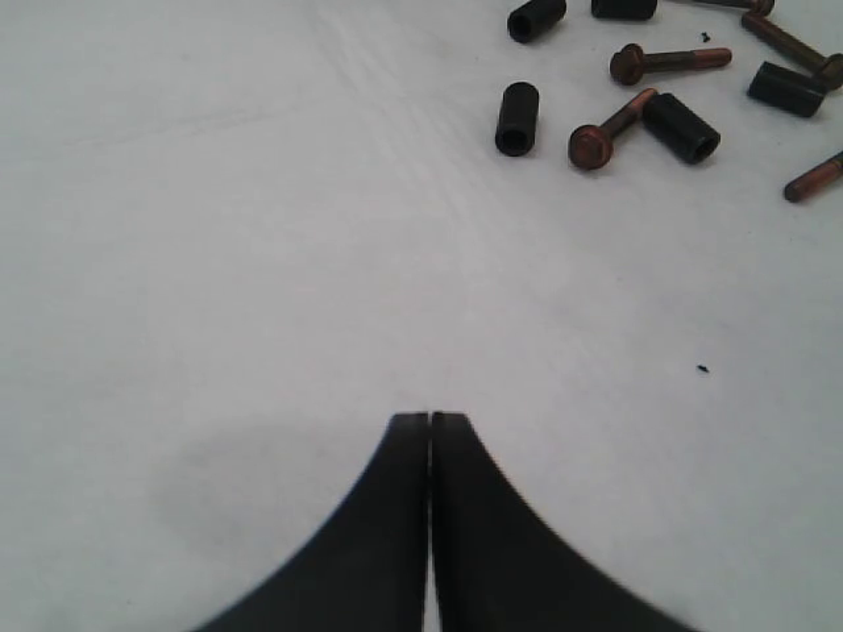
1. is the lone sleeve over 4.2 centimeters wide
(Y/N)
N
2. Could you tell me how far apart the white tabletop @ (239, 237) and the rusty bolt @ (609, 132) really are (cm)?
17.1
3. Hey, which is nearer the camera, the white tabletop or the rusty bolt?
white tabletop
